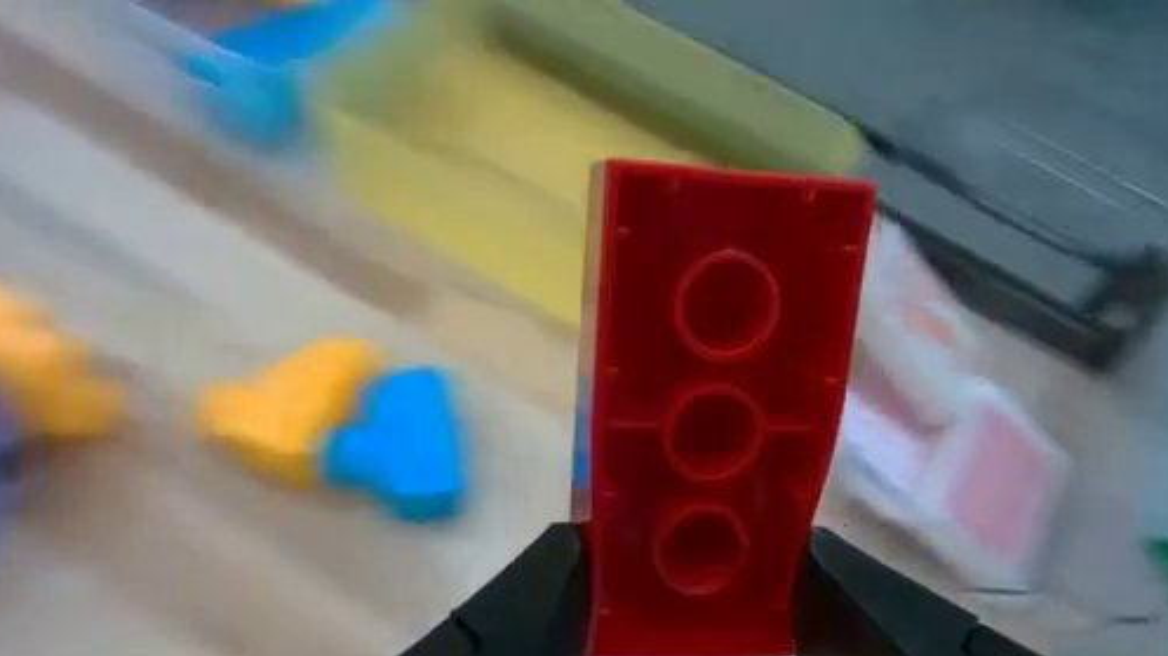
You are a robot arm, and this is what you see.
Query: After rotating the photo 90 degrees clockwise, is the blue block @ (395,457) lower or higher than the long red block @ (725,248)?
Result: higher
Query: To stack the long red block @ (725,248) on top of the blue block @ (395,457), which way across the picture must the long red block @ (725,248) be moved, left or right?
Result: left
